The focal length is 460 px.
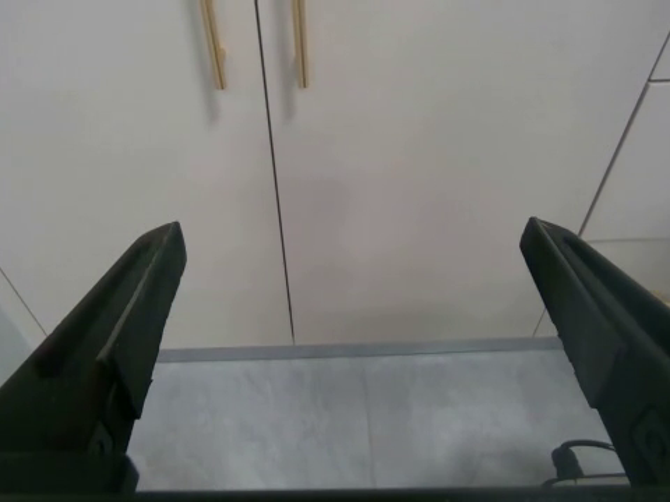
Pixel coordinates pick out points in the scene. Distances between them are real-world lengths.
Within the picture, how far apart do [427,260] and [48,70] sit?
470 mm

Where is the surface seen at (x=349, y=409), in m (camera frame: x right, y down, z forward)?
(0.024, 0.261, 0.748)

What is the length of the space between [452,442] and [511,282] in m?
0.288

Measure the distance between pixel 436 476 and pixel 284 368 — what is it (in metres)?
0.299

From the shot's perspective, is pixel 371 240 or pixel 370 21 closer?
pixel 370 21

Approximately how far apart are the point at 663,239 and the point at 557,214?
0.165 m

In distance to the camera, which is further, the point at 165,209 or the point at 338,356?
the point at 338,356

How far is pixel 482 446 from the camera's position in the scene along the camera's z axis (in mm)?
738

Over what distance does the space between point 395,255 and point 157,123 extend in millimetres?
324

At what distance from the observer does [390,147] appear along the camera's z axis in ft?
1.608

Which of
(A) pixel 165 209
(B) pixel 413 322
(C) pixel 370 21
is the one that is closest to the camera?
(C) pixel 370 21

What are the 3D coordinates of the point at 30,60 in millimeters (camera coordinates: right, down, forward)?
(-283, -177, 415)

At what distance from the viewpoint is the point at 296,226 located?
0.553 m

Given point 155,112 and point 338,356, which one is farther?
point 338,356

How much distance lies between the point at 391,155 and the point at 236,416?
0.507 m

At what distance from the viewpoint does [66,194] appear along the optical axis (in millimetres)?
510

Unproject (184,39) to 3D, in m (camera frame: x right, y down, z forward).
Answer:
(-0.135, -0.190, 0.407)

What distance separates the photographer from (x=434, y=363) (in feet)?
2.649

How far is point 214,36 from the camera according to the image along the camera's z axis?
1.327 ft

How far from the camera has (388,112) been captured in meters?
0.464

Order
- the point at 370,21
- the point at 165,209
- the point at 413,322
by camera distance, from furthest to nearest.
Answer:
the point at 413,322
the point at 165,209
the point at 370,21

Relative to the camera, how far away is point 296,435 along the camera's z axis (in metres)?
0.728

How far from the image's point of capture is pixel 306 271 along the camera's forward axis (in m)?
0.603
